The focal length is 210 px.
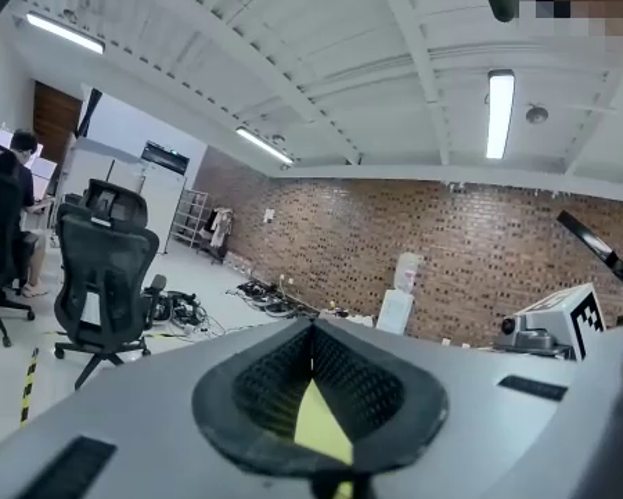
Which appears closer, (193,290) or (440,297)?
(440,297)

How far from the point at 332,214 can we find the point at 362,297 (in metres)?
1.482

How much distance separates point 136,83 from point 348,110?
327.2 cm

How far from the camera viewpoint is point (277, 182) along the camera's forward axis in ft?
15.294

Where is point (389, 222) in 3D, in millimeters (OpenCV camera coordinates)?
(1163, -385, 2971)

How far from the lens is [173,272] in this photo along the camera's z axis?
3.331 meters

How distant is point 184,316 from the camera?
1945 millimetres

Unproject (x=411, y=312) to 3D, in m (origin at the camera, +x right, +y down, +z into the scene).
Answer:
(1.324, 0.861, 2.619)

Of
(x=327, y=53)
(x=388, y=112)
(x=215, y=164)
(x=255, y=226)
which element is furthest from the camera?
(x=215, y=164)

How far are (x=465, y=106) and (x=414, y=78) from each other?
652 mm

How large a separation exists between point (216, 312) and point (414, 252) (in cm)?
271.3

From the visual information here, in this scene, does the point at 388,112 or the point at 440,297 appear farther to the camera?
the point at 440,297

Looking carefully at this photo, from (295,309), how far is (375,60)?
3.261 meters

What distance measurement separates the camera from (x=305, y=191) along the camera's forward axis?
13.383ft

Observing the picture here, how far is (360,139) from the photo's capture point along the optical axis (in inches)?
114.70

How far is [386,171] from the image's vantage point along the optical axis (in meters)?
3.064

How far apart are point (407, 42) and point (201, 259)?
18.013ft

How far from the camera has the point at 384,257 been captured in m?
2.959

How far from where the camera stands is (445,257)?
245.6 cm

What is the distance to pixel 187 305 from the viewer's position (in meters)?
2.084

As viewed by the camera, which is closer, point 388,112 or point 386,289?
point 388,112

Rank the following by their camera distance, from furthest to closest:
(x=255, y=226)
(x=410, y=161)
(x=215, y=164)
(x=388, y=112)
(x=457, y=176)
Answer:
(x=215, y=164), (x=255, y=226), (x=410, y=161), (x=457, y=176), (x=388, y=112)

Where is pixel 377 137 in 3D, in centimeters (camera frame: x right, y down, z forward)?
(98.9, -163.5, 274.4)
